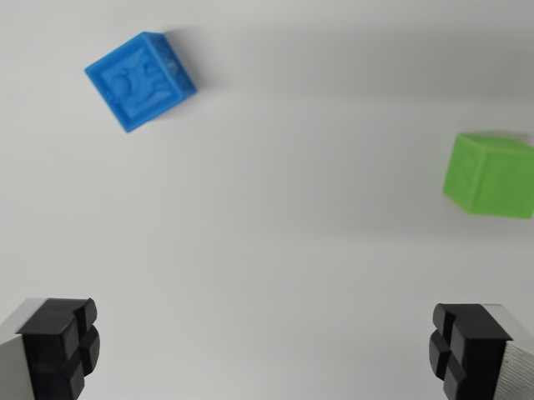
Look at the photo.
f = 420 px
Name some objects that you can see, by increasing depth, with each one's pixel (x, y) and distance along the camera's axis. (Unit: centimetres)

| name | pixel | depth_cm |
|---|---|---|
| blue cube | [142, 79] | 31.5 |
| green cube | [486, 175] | 33.4 |

